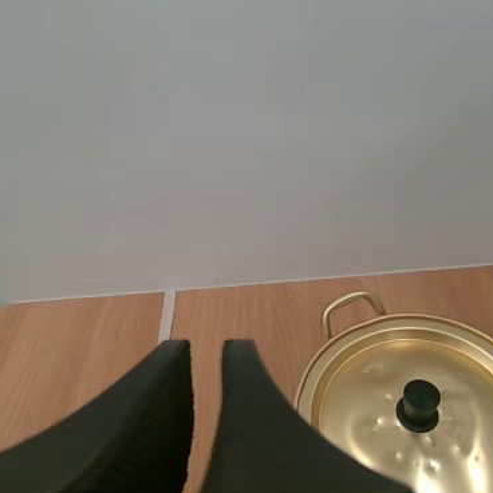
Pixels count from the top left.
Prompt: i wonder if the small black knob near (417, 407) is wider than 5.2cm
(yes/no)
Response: no

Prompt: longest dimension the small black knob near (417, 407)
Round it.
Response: 3cm

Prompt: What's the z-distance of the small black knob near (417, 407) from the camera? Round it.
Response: 32cm

